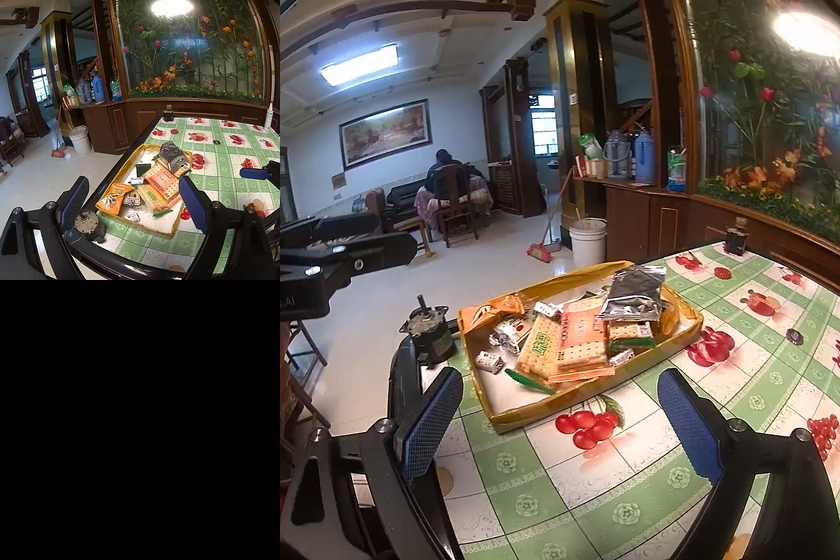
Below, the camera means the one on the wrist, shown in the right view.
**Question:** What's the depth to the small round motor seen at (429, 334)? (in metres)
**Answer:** Roughly 0.306 metres

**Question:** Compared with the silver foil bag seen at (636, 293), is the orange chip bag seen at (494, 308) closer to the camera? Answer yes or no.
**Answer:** No

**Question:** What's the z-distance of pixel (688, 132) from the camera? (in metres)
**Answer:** Roughly 1.219 metres

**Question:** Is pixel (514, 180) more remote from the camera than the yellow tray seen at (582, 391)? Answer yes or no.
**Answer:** Yes

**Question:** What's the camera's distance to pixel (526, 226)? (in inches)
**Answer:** Roughly 138.6 inches

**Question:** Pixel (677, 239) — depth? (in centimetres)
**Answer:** Roughly 152.7 centimetres

